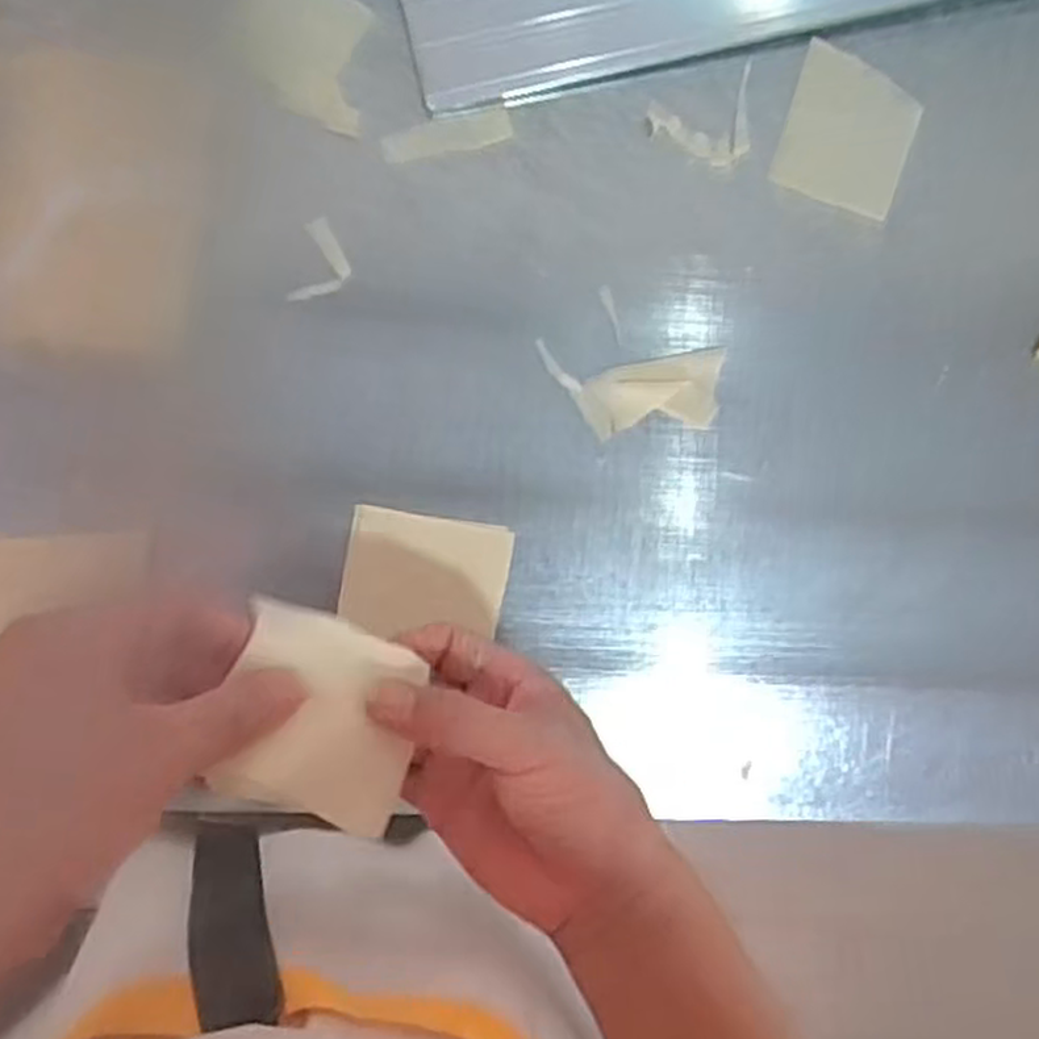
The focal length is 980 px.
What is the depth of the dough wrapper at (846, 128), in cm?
58.2
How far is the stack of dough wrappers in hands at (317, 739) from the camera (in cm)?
38.6
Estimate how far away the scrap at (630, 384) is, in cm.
57.4
